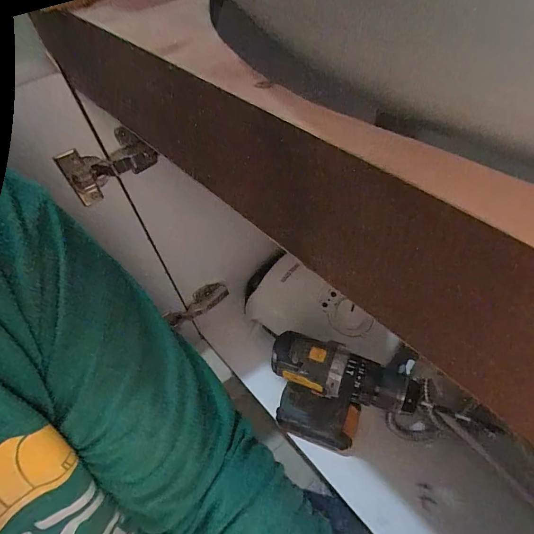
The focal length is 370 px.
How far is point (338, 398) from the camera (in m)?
0.456
